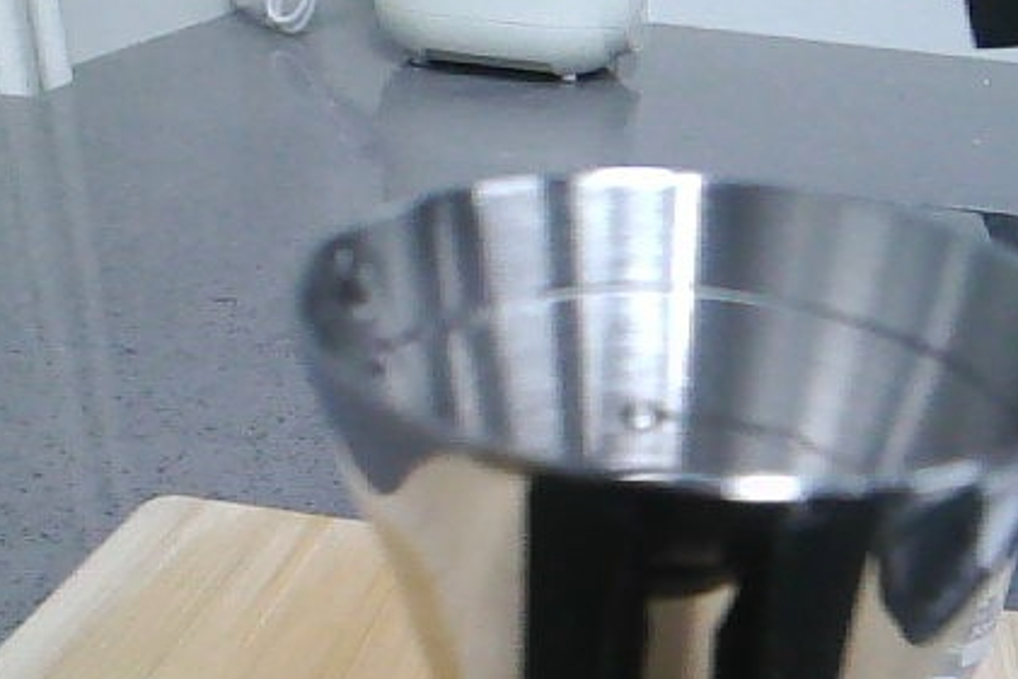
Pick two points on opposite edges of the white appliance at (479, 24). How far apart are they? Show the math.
Real size ≈ 20.4 cm
Edges: (383, 24), (637, 24)
Apparent size = 637 − 383 = 254 px
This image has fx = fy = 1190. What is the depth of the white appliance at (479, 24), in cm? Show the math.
Distance from the camera = focal length × real size / apparent size = 1190 × 20.4 / 254 = 95.6 cm
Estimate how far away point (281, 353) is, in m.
0.47
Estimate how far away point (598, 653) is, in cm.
6.3
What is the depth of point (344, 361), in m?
0.08
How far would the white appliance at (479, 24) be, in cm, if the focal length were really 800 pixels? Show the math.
Distance from the camera = focal length × real size / apparent size = 800 × 20.4 / 254 = 64.3 cm
